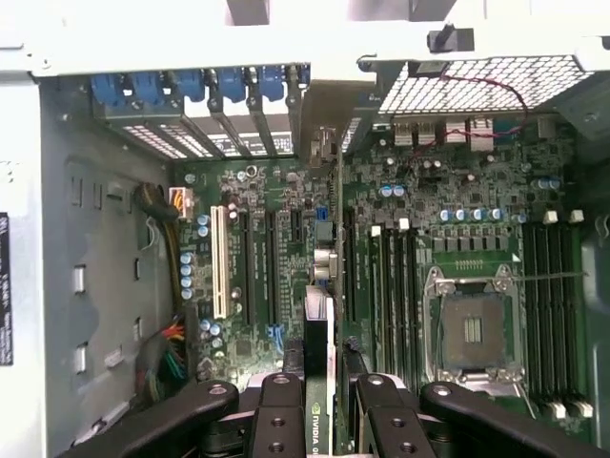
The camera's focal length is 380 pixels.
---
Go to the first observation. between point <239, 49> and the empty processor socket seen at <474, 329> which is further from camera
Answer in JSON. {"value": "empty processor socket seen at <474, 329>"}
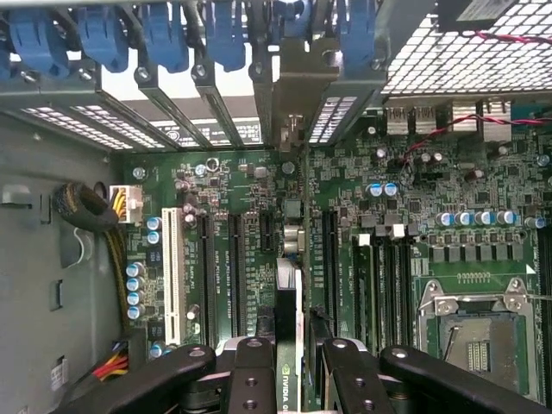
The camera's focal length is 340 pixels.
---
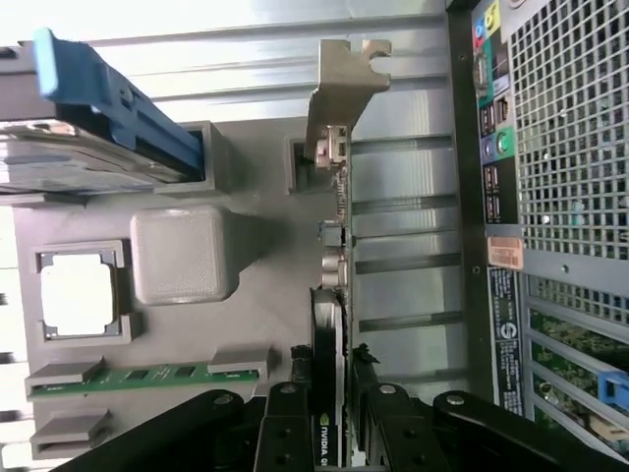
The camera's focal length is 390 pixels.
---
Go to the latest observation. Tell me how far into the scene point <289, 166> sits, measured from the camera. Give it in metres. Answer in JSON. {"value_m": 0.213}
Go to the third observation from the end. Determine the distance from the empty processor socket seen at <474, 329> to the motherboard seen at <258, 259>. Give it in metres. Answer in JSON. {"value_m": 0.180}
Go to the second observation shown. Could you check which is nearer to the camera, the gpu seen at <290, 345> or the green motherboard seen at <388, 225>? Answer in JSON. {"value": "gpu"}
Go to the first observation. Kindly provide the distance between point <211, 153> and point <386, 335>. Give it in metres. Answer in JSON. {"value_m": 0.194}
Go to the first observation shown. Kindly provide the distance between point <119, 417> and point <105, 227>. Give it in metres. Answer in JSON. {"value_m": 0.106}
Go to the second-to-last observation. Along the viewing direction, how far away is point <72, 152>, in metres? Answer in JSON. {"value_m": 0.182}
